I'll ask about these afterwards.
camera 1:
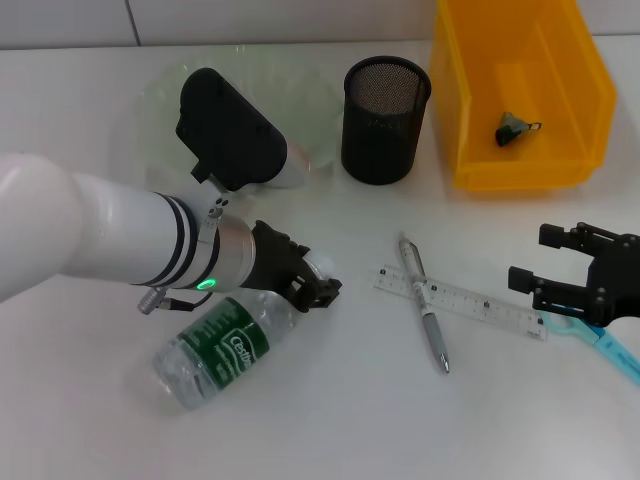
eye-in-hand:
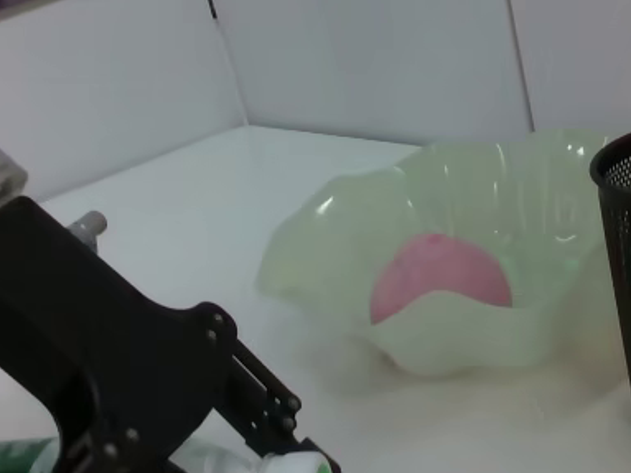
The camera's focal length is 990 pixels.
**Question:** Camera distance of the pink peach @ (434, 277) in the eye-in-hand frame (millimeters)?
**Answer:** 451 mm

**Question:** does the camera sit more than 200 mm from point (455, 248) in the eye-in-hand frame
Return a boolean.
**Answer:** True

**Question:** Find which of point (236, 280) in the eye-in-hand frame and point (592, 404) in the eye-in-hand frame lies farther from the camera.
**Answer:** Point (236, 280) in the eye-in-hand frame

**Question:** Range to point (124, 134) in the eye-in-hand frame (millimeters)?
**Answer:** 956 mm

